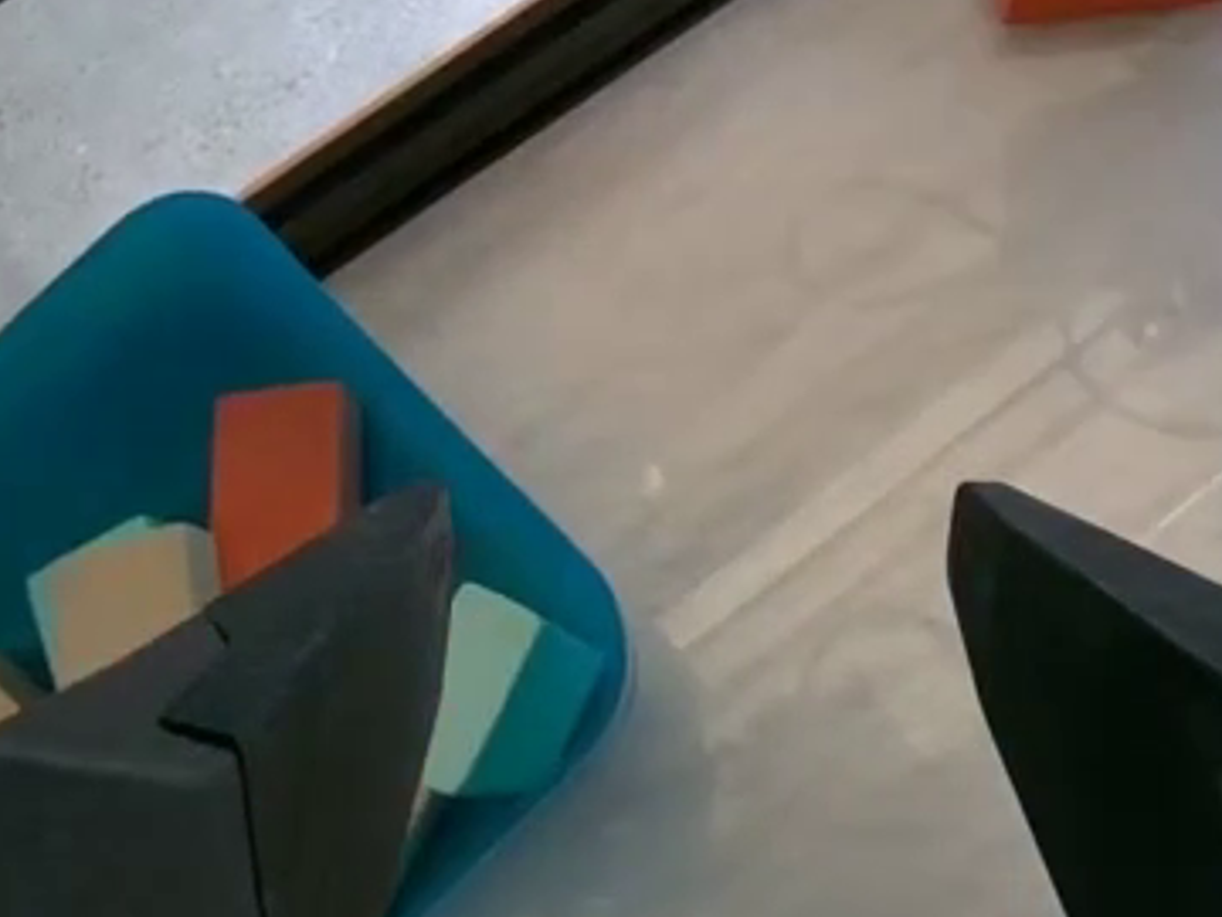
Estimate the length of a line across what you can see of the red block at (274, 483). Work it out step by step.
Actual span ≈ 3.2 cm
Edges: (207, 492), (359, 472)
Span in pixels = √((359 − 207)² + (492 − 472)²) = 153 px
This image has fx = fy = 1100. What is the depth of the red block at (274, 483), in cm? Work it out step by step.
Depth = focal length × actual span ÷ span in pixels = 1100 × 3.2 ÷ 153 = 23.0 cm
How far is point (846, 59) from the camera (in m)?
0.263
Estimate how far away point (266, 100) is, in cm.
132.2
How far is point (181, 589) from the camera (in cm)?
21.6
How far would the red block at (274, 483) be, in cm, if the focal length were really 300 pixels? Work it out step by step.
Depth = focal length × actual span ÷ span in pixels = 300 × 3.2 ÷ 153 = 6.3 cm
